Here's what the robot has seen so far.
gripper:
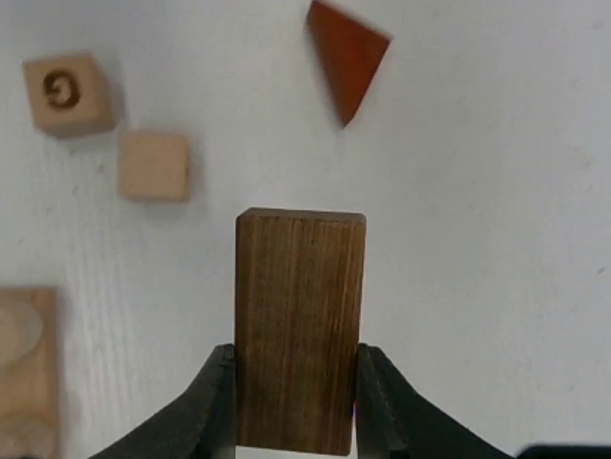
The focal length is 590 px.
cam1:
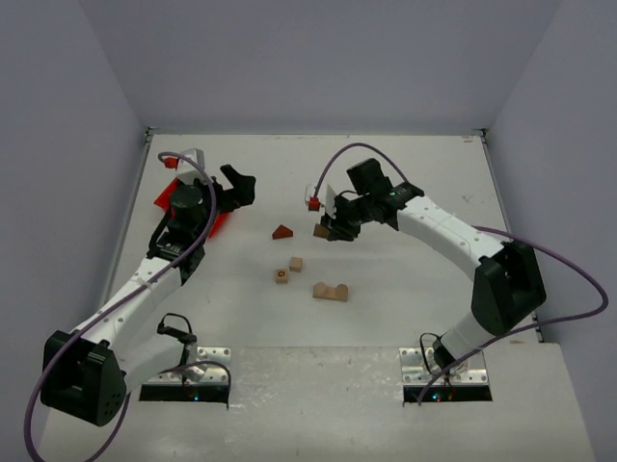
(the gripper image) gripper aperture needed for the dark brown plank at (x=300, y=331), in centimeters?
2.9
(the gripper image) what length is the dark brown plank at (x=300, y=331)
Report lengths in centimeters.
5.7
